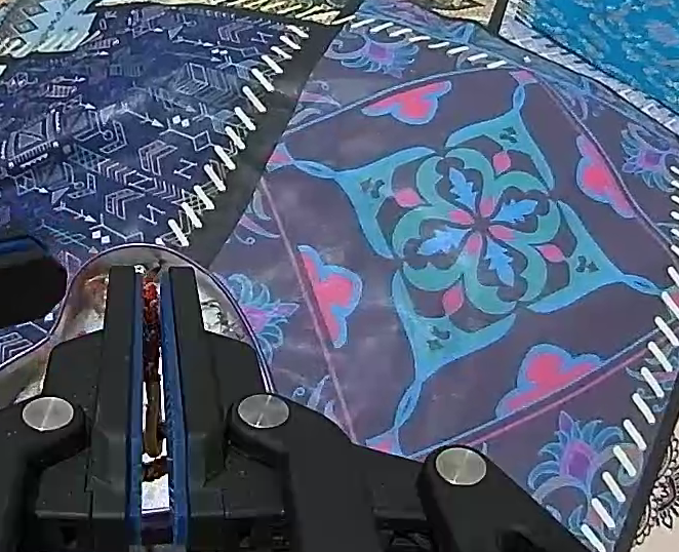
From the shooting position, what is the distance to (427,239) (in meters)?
0.25

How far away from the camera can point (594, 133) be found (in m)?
0.27

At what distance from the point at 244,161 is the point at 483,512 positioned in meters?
0.22

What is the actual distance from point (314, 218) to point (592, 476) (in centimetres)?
15.3

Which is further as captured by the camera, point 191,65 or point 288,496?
point 191,65

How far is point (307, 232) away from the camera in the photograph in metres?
0.25

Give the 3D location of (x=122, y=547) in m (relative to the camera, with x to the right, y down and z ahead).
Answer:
(-0.024, 0.035, 0.071)

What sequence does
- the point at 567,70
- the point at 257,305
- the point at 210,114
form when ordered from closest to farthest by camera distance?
1. the point at 257,305
2. the point at 210,114
3. the point at 567,70

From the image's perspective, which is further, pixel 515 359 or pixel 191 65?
pixel 191 65

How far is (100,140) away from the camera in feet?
0.88

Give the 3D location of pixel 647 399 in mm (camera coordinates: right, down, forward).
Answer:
(123, 53, 224)

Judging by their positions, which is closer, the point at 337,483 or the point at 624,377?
the point at 337,483

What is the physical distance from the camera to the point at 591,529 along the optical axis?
0.21m

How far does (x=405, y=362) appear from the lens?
23.5 cm

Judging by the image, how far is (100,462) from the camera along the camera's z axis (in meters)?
0.08

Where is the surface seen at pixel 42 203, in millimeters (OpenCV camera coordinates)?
(-132, -30, 259)

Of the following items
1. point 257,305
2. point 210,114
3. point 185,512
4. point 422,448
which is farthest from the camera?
point 210,114

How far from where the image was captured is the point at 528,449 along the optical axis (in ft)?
0.73

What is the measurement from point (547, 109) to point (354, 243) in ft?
0.37

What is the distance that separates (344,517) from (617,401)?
0.19m

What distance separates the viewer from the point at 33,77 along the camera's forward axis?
0.33 meters

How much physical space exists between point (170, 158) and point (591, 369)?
199 mm
